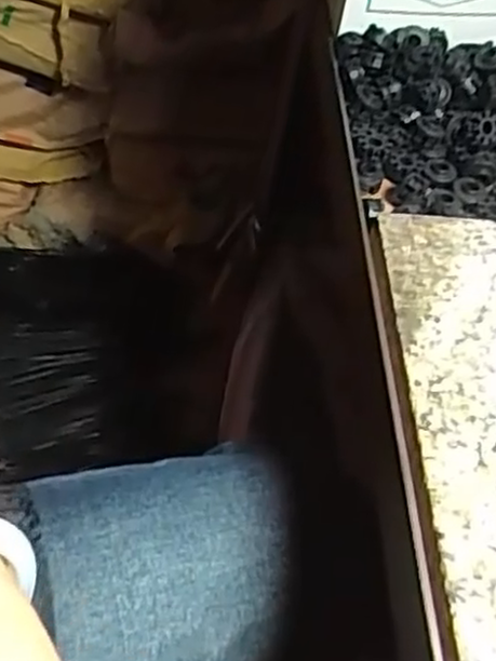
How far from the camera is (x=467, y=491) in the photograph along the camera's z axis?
301 mm

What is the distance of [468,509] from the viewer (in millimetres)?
297

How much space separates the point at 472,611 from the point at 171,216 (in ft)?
3.155

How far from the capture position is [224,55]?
1.009 meters

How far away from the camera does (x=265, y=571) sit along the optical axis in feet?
1.301

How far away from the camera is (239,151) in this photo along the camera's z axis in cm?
113.2

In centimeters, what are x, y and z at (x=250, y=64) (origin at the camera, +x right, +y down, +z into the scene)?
(0.3, -35.6, 101.3)

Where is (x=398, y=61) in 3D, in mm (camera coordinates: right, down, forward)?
(88, -158, 450)

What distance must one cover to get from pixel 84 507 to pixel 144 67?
0.712 m

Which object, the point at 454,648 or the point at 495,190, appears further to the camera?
the point at 495,190

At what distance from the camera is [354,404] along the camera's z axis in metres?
0.766

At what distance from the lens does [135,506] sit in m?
0.401

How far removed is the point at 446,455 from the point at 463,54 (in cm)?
27.3

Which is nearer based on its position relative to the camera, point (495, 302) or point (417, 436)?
point (417, 436)

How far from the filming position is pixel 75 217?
125.5 cm

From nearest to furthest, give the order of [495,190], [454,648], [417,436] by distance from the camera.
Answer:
[454,648] → [417,436] → [495,190]

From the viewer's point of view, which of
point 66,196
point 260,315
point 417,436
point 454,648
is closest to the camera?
point 454,648

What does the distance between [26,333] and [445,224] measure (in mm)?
910

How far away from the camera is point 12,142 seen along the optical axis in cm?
118.2

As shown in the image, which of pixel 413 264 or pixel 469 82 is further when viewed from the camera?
pixel 469 82

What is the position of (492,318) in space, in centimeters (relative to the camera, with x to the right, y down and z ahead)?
(10.9, -0.6, 35.6)

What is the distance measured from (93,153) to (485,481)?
3.329 feet
